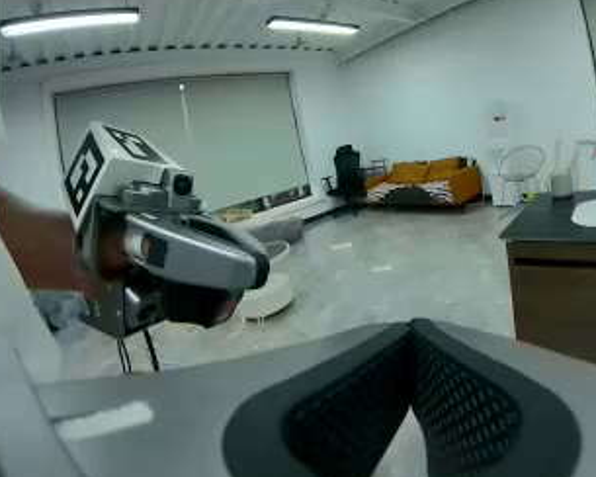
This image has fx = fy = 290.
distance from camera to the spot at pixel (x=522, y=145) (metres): 2.7
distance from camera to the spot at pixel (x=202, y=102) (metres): 4.4
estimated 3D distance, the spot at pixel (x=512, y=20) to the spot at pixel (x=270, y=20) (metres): 2.8
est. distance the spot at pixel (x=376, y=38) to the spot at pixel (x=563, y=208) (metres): 4.5
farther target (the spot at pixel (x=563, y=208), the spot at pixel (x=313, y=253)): spot at pixel (x=313, y=253)
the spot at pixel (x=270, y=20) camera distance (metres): 2.7
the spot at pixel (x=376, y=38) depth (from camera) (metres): 3.9
